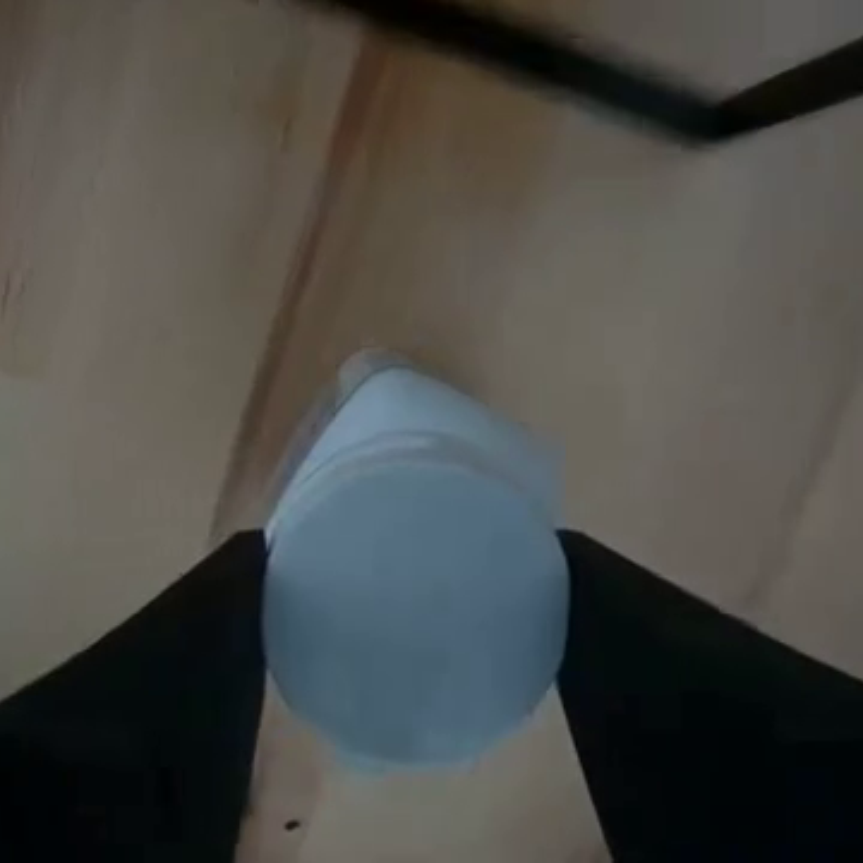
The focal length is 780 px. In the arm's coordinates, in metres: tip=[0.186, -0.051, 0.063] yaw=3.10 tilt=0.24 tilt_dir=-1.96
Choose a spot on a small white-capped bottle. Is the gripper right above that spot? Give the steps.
Small white-capped bottle: at (411, 598)
Where the gripper would land: (412, 573)
Offset right in the picture ~ -0.003 m
Offset up in the picture ~ 0.002 m
Picture right, in the arm's axes = (cos(yaw), sin(yaw)) = (cos(3.10), sin(3.10)) = (-0.999, 0.042)
Picture up, in the arm's axes = (-sin(yaw), cos(yaw)) = (-0.042, -0.999)
Move = offset right * picture right + offset up * picture up = -0.003 * (-0.999, 0.042) + 0.002 * (-0.042, -0.999) = (0.003, -0.002) m
Goal = tip + move = (0.186, -0.051) + (0.003, -0.002) = (0.189, -0.053) m
Distance to move = sqrt(0.003**2 + (-0.002)**2) = 0.004 m
Lined up (within 0.02 m)? 0.004 < 0.02, so yes
